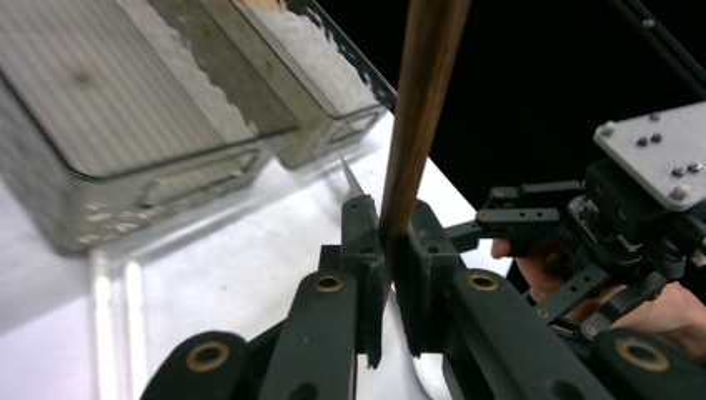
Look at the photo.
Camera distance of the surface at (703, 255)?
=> 17.7 centimeters.
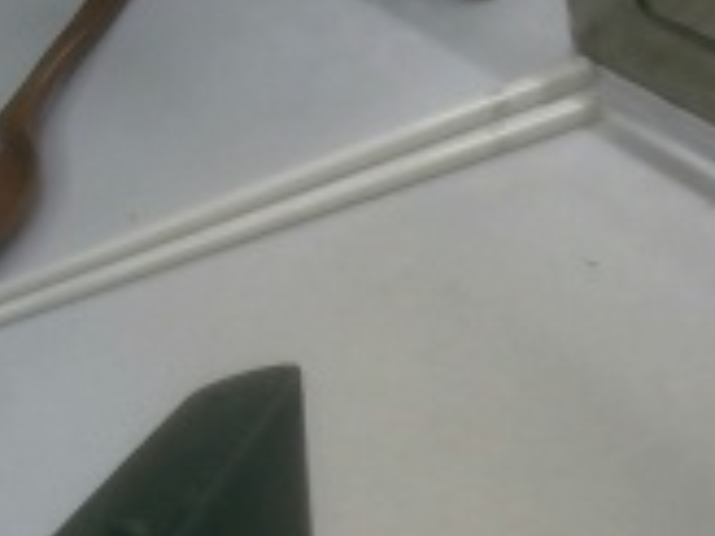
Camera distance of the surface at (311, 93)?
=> 33.6 centimeters.
